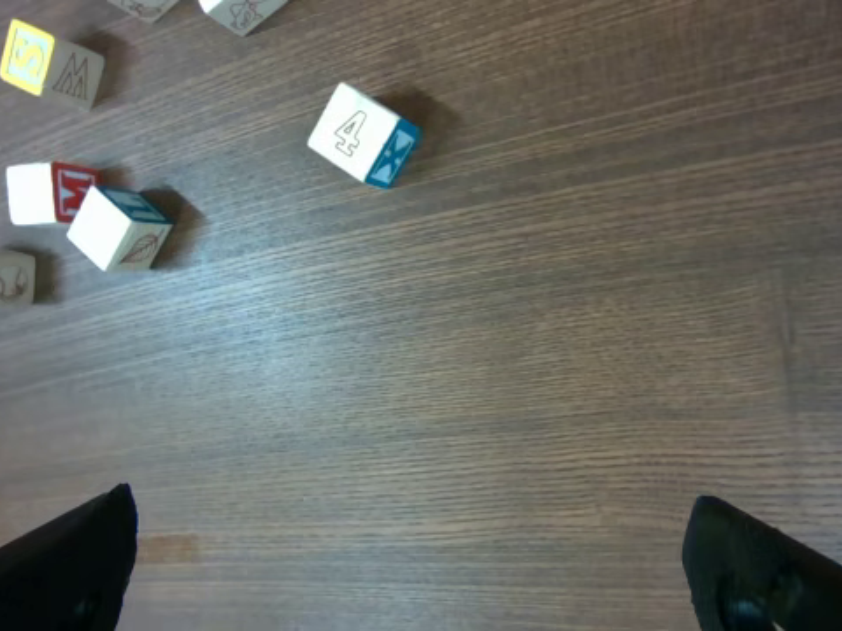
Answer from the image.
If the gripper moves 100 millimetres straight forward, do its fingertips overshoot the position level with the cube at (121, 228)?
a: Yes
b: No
b
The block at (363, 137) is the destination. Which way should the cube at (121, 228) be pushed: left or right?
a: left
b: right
b
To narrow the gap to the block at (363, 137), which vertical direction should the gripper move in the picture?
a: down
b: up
b
